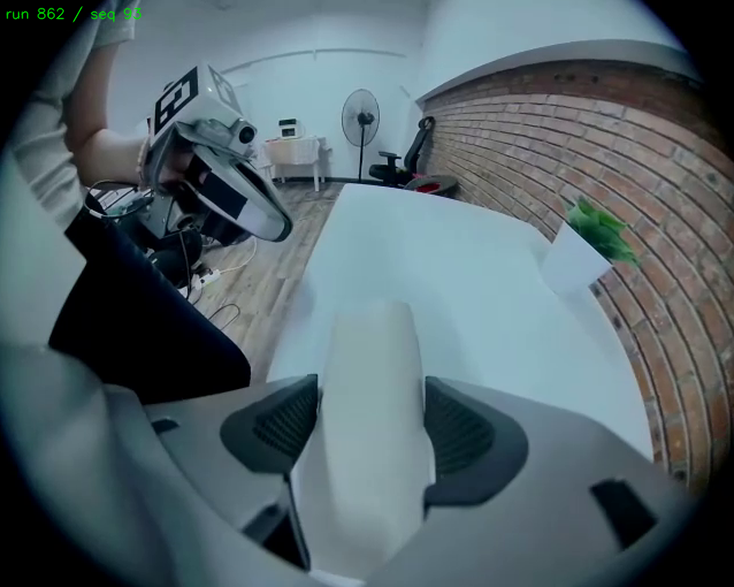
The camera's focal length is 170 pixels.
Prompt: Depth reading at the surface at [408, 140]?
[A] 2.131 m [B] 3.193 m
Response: [A] 2.131 m

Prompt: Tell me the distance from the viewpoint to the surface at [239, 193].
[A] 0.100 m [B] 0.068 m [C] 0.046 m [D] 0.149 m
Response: [A] 0.100 m

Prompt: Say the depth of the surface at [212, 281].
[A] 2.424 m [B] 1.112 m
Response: [B] 1.112 m

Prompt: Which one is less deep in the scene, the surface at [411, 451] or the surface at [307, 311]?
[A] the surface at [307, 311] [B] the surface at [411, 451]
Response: [B] the surface at [411, 451]

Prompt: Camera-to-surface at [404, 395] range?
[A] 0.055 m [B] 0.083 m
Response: [B] 0.083 m

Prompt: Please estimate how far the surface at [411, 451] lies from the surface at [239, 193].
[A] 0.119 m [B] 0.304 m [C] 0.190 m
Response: [C] 0.190 m

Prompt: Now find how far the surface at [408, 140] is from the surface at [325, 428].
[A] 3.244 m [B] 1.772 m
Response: [A] 3.244 m

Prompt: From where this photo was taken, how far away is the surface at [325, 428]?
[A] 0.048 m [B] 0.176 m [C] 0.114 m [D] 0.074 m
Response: [D] 0.074 m

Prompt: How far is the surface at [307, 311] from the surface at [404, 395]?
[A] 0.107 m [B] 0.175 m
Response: [A] 0.107 m

